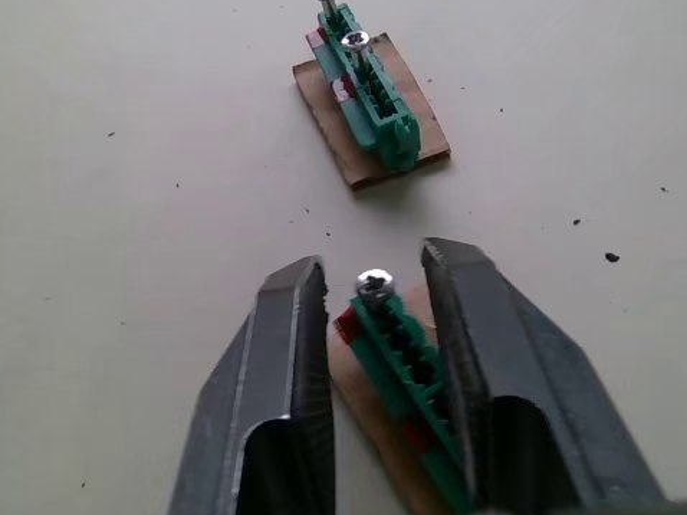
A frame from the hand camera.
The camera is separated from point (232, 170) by 14.2 cm.
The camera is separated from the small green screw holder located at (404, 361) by 10.2 cm.
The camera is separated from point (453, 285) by 8.5 cm.
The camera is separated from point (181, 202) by 13.9 cm.
